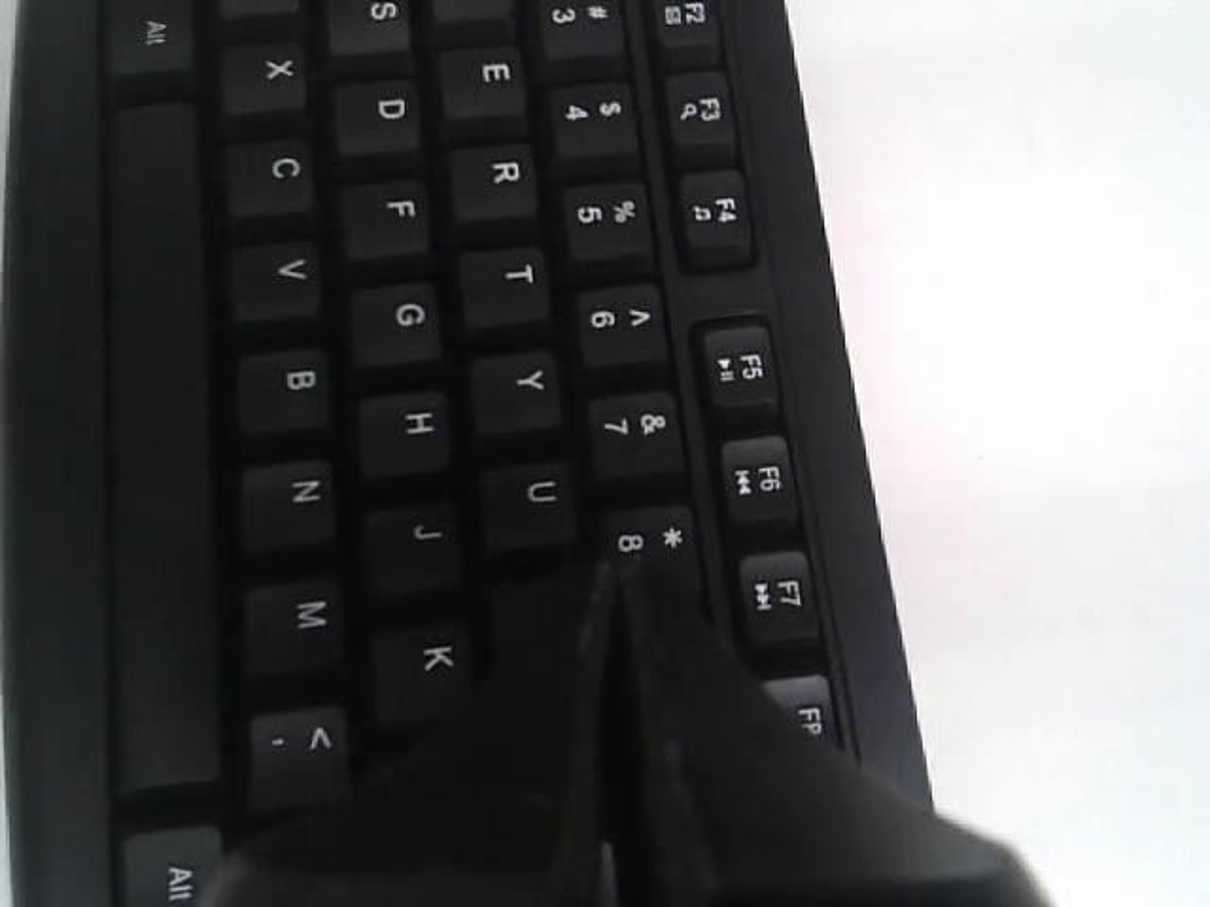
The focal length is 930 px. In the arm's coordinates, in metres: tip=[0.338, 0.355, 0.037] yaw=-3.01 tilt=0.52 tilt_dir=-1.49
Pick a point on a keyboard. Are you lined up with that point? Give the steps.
Keyboard: pixel (413, 307)
Going straight down, the gripper lands at: (604, 657)
Gap right in the image ≈ -0.033 m
Gap up in the image ≈ 0.057 m
Image right, in the arm's axes = (cos(yaw), sin(yaw)) = (cos(-3.01), sin(-3.01)) = (-0.991, -0.131)
Image up, in the arm's axes = (-sin(yaw), cos(yaw)) = (0.131, -0.991)
Move = gap right × image right + gap up × image up = -0.033 × (-0.991, -0.131) + 0.057 × (0.131, -0.991) = (0.040, -0.052) m
Target = tip + move = (0.338, 0.355) + (0.040, -0.052) = (0.378, 0.303) m
Length of the move = √(0.040² + (-0.052)²) = 0.066 m
Lined up (within 0.02 m)? 0.066 ≥ 0.02, so no
